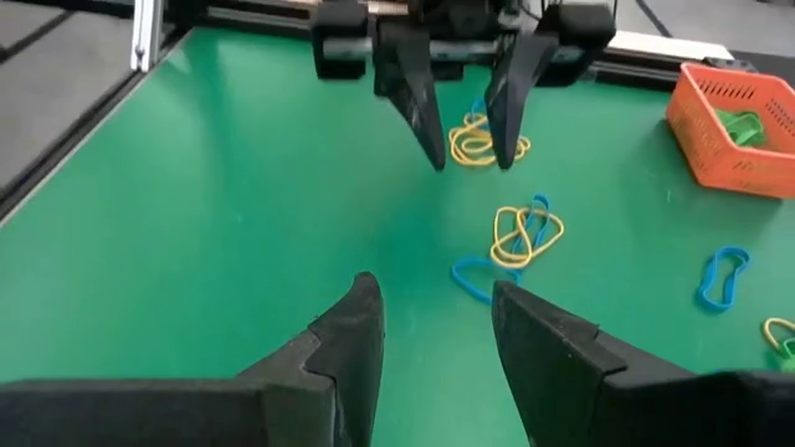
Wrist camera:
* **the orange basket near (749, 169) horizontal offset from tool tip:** right: 30.8 cm
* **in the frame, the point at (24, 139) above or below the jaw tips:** above
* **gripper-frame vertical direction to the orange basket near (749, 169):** down
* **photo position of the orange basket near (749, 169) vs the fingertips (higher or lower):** higher
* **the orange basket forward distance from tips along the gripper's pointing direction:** 26.6 cm
